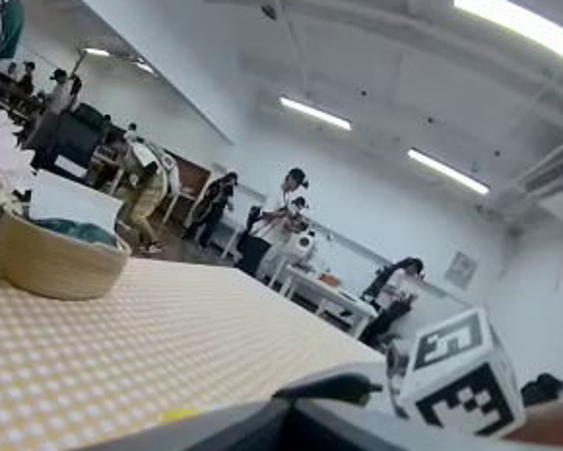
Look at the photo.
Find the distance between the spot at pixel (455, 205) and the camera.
4.78m.
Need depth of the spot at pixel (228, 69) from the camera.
4.81m.
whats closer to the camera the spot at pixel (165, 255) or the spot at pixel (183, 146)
The spot at pixel (165, 255).
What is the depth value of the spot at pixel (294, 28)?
3.60m.
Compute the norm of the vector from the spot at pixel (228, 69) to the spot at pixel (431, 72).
3.32m.
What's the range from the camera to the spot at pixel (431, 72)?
3.05m.
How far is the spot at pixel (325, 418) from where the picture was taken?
0.08m.
